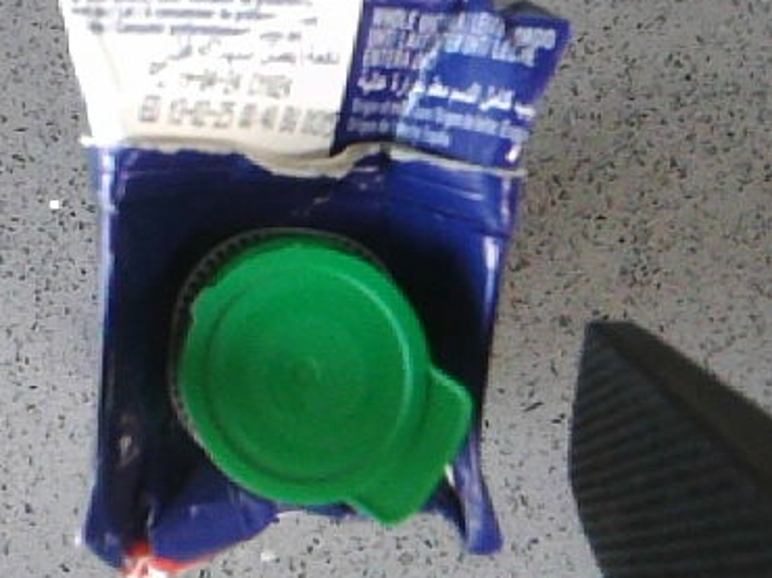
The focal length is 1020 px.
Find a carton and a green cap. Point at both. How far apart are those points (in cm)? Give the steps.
Carton: at (318, 153), depth ≈ 13.8 cm
Green cap: at (309, 395), depth ≈ 13.0 cm
Gap in the image plane ≈ 3.1 cm
Depth gap = 13.8 − 13.0 = 0.8 cm
Straight-line distance = √(gap in the image plane² + depth gap²) = √(3.1² + 0.8²) = 3.2 cm
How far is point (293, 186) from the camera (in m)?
0.14
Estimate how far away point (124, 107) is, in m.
0.13
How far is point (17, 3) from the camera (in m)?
0.34
